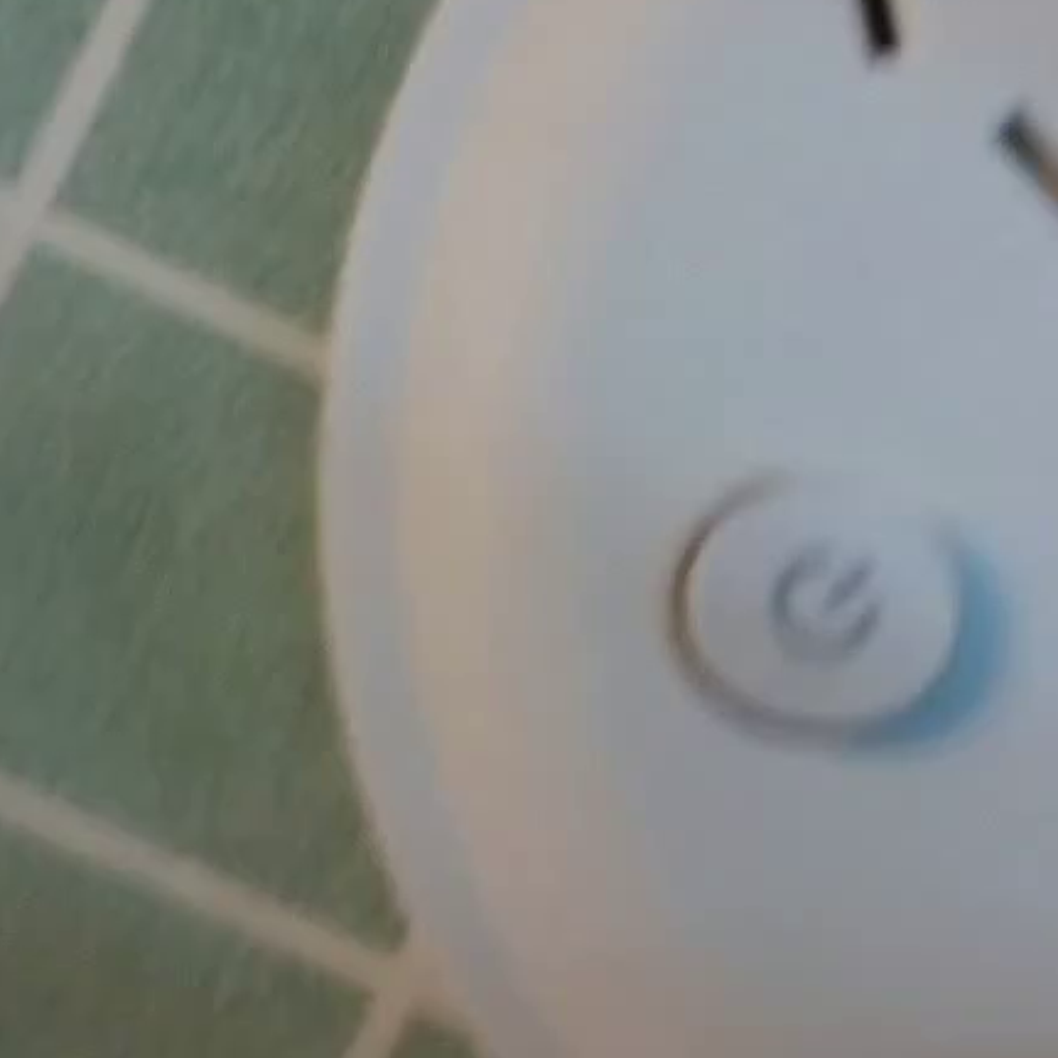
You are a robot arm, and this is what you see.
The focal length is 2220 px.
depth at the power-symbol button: 12 cm.
